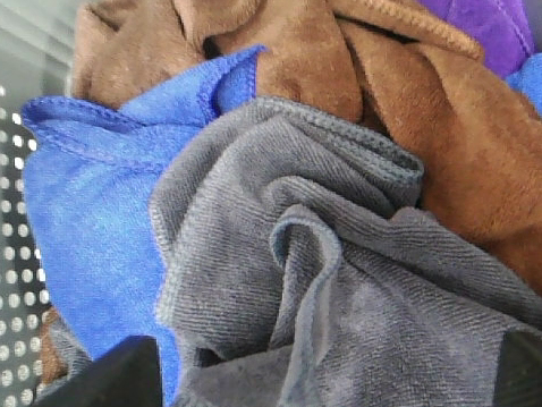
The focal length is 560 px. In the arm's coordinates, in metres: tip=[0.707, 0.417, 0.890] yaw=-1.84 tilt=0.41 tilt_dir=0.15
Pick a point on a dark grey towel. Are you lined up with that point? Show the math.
Dark grey towel: at (340, 324)
Spot straight below the gripper: (359, 319)
Gap right in the image ~ -0.006 m
Gap up in the image ~ -0.002 m
Image right, in the arm's axes = (cos(yaw), sin(yaw)) = (cos(-1.84), sin(-1.84)) = (-0.266, -0.964)
Image up, in the arm's axes = (-sin(yaw), cos(yaw)) = (0.964, -0.266)
Move = gap right * image right + gap up * image up = -0.006 * (-0.266, -0.964) + (-0.002) * (0.964, -0.266) = (0.000, 0.006) m
New position = tip + move = (0.707, 0.417) + (0.000, 0.006) = (0.707, 0.423) m
Length of the move = sqrt(0.000**2 + 0.006**2) = 0.006 m
Lined up (within 0.02 m)? 0.006 < 0.02, so yes
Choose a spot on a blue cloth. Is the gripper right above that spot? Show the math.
Blue cloth: at (98, 163)
Spot straight below the gripper: (359, 319)
Gap right in the image ~ -0.104 m
Gap up in the image ~ 0.056 m
Image right, in the arm's axes = (cos(yaw), sin(yaw)) = (cos(-1.84), sin(-1.84)) = (-0.266, -0.964)
Image up, in the arm's axes = (-sin(yaw), cos(yaw)) = (0.964, -0.266)
Move = gap right * image right + gap up * image up = -0.104 * (-0.266, -0.964) + 0.056 * (0.964, -0.266) = (0.082, 0.085) m
New position = tip + move = (0.707, 0.417) + (0.082, 0.085) = (0.789, 0.502) m
Length of the move = sqrt(0.082**2 + 0.085**2) = 0.118 m
Lined up (within 0.02 m)? 0.118 >= 0.02, so no
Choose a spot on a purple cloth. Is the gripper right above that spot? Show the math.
Purple cloth: at (483, 8)
Spot straight below the gripper: (359, 319)
Gap right in the image ~ 0.048 m
Gap up in the image ~ 0.133 m
Image right, in the arm's axes = (cos(yaw), sin(yaw)) = (cos(-1.84), sin(-1.84)) = (-0.266, -0.964)
Image up, in the arm's axes = (-sin(yaw), cos(yaw)) = (0.964, -0.266)
Move = gap right * image right + gap up * image up = 0.048 * (-0.266, -0.964) + 0.133 * (0.964, -0.266) = (0.115, -0.082) m
New position = tip + move = (0.707, 0.417) + (0.115, -0.082) = (0.822, 0.335) m
Length of the move = sqrt(0.115**2 + (-0.082)**2) = 0.141 m
Lined up (within 0.02 m)? 0.141 >= 0.02, so no
